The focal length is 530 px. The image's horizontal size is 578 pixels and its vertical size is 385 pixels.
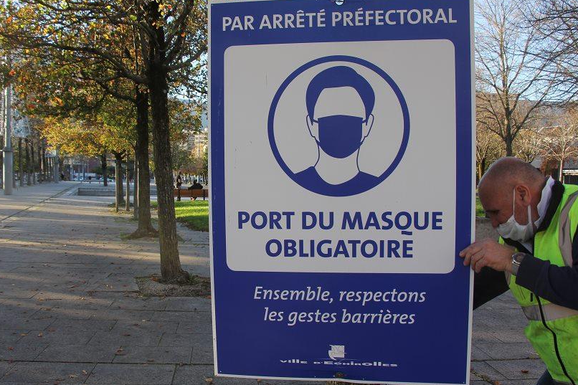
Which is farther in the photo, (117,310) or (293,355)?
(117,310)

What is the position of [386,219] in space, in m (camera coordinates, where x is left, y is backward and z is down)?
(-0.33, -1.78, 0.09)

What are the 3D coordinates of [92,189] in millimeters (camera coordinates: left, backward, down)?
(15834, -41861, -229)

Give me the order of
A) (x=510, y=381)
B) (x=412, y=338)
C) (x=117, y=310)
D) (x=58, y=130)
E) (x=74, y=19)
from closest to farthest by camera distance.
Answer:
(x=412, y=338) → (x=510, y=381) → (x=117, y=310) → (x=74, y=19) → (x=58, y=130)

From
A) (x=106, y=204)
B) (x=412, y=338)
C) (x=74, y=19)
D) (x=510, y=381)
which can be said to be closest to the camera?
(x=412, y=338)

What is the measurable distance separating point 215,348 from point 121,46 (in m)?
10.8

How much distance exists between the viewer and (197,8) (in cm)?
909

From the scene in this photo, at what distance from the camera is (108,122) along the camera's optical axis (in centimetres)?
1612

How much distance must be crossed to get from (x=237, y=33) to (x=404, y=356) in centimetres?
127

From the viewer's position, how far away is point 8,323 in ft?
19.3

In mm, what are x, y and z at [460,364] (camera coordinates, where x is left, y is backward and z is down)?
(-585, -1839, 590)

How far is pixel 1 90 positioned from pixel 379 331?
37.6ft

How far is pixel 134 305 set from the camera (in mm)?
6933

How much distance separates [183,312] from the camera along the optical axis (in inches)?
263

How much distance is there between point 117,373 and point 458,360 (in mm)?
3614

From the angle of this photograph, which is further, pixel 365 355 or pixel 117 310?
pixel 117 310

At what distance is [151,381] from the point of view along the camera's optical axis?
447 cm

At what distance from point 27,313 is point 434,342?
19.4 feet

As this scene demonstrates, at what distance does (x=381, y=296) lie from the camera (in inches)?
71.6

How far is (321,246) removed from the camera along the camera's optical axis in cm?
180

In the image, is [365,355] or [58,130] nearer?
[365,355]

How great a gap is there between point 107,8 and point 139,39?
106 inches

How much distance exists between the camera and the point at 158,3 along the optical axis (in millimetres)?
8530
